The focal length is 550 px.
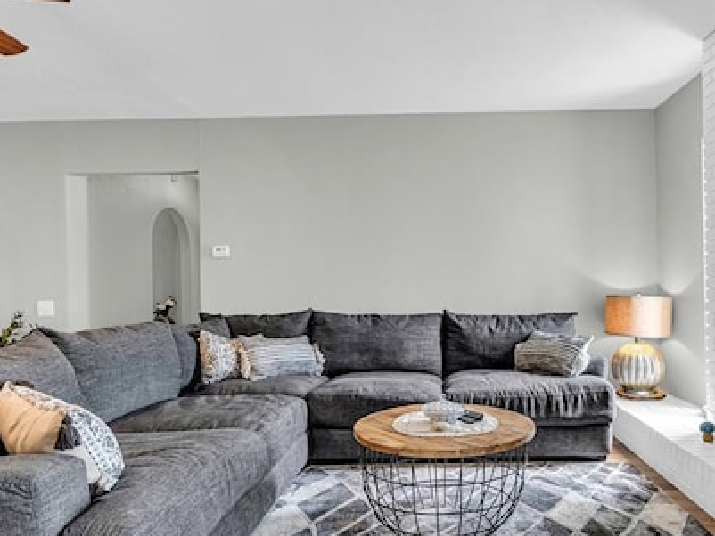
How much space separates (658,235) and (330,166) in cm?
266

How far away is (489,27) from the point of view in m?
2.86

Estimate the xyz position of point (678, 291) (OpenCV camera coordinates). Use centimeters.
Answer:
(232, 16, 365)

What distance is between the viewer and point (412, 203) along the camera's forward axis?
14.4 ft

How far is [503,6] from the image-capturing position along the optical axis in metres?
2.64

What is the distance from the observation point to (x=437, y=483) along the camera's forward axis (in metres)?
2.75

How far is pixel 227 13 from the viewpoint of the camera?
2871 millimetres

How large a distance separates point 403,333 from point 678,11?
2.53m

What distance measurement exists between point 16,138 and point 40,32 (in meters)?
1.97

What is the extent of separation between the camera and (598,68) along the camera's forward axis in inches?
131

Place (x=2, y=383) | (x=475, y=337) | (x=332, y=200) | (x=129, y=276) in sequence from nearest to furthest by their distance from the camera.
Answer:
(x=2, y=383), (x=475, y=337), (x=332, y=200), (x=129, y=276)

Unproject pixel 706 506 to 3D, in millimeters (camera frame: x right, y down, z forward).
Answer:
(1566, 1074, 2218)

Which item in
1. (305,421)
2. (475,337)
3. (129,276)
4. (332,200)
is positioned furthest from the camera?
(129,276)

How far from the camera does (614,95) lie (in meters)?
3.78

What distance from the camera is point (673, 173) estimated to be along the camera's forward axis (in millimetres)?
3736

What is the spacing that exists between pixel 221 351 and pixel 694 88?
3.53 m

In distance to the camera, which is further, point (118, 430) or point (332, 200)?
point (332, 200)

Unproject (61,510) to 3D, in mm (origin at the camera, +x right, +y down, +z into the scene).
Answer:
(-740, 619, 1488)

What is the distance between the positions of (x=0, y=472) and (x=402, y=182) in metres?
3.41

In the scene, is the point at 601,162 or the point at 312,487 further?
the point at 601,162

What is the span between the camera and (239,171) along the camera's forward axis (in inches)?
181

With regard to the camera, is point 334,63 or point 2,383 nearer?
point 2,383

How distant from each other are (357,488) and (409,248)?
207 centimetres
